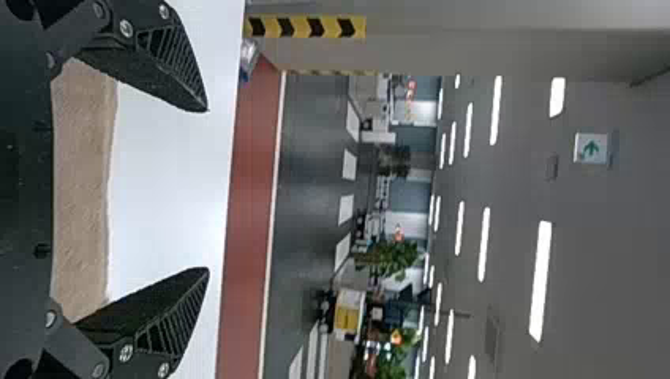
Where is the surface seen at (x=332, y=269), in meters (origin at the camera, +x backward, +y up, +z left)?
(-6.419, -1.520, 0.140)

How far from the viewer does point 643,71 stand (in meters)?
2.22

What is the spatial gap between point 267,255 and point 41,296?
10.244 feet

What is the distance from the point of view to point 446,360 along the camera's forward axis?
808.0cm

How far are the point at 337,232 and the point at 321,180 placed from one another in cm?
190.5

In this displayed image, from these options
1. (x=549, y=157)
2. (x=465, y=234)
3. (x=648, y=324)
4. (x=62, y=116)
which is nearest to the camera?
(x=62, y=116)

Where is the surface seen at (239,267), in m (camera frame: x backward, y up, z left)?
(-2.585, -0.602, 0.760)

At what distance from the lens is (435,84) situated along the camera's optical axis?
531.32 inches

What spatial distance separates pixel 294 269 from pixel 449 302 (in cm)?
609.5

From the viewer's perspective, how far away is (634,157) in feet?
7.89

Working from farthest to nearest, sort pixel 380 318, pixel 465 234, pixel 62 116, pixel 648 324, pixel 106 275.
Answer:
pixel 380 318 → pixel 465 234 → pixel 648 324 → pixel 106 275 → pixel 62 116

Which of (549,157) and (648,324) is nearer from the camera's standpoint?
(648,324)

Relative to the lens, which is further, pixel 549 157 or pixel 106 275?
pixel 549 157

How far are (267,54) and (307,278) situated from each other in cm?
307.4

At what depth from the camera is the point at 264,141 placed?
285.4 cm

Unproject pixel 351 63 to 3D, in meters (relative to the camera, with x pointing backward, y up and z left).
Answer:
(-2.559, 0.928, -0.085)

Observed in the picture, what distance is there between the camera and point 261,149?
9.174 ft

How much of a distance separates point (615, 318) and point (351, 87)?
546.3 cm

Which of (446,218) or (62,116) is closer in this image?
(62,116)

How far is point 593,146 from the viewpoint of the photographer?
2636 millimetres

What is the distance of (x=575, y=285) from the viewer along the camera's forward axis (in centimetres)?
301.7

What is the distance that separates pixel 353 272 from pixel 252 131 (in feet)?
21.07

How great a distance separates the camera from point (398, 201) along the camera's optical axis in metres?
14.09
